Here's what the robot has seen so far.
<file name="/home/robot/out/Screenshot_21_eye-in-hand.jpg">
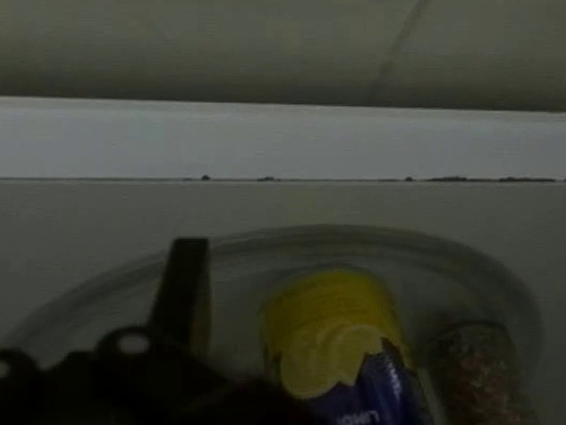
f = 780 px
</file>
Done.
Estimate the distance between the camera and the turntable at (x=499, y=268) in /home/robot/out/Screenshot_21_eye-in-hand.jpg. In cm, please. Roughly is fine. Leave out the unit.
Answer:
33
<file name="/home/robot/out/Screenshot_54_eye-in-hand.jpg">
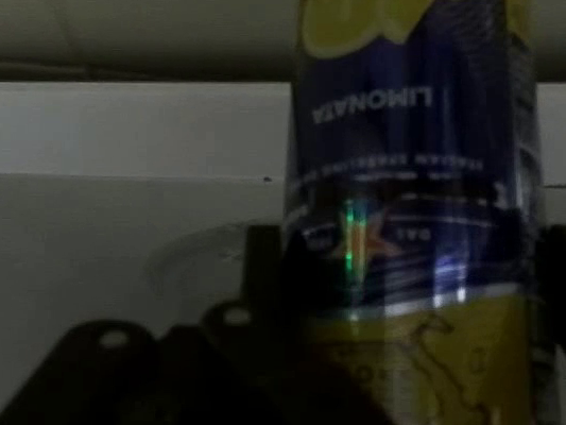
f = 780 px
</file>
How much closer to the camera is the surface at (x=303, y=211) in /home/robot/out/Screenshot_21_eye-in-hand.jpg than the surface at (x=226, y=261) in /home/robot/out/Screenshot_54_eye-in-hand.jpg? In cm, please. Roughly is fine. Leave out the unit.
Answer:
6
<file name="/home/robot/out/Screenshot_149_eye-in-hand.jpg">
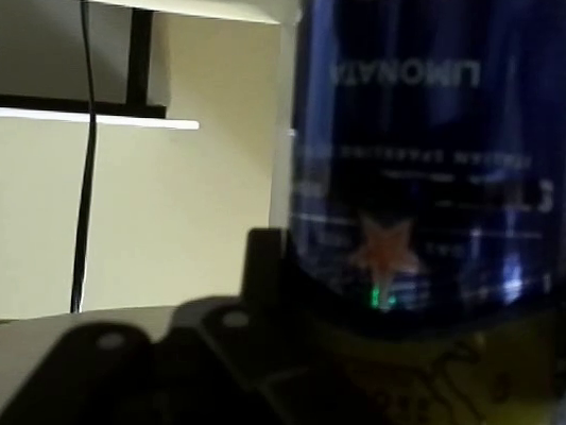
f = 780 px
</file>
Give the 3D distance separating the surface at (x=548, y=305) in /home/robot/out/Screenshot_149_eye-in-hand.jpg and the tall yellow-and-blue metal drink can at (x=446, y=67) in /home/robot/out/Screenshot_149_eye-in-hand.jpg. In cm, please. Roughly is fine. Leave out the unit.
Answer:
5
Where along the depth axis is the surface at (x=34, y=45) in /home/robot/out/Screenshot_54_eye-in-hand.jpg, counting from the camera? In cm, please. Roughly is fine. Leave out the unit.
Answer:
29
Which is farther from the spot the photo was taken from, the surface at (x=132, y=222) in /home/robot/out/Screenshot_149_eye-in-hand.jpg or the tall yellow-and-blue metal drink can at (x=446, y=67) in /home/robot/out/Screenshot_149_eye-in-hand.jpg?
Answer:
surface at (x=132, y=222) in /home/robot/out/Screenshot_149_eye-in-hand.jpg
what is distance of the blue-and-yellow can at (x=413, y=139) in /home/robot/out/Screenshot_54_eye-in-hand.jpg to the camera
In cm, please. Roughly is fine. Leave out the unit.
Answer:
15
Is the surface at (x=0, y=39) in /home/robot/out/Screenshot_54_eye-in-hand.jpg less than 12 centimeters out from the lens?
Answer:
No.
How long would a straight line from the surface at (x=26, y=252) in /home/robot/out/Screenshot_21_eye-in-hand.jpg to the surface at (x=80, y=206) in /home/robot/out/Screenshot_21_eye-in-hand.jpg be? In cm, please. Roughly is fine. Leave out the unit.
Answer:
3
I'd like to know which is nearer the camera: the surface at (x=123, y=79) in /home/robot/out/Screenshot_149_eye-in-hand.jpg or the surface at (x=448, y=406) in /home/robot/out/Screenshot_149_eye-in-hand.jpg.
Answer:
surface at (x=448, y=406) in /home/robot/out/Screenshot_149_eye-in-hand.jpg
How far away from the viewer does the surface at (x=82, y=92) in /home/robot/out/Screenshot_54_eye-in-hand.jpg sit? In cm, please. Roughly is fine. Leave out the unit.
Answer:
28
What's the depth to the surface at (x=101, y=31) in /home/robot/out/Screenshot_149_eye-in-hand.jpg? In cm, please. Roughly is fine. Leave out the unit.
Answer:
214
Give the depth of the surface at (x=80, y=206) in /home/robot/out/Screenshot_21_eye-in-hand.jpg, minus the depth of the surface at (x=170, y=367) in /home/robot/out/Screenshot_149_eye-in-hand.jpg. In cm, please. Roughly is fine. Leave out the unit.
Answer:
14
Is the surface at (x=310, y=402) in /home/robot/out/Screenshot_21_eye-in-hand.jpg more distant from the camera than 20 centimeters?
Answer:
Yes.
